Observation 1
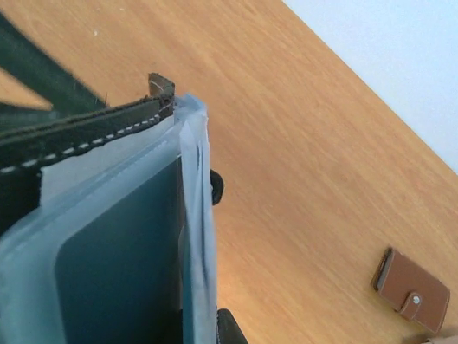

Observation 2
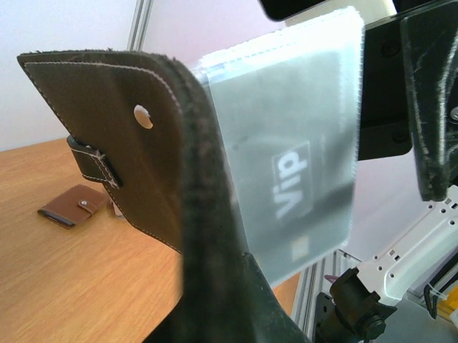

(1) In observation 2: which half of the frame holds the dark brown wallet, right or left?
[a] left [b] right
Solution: [a] left
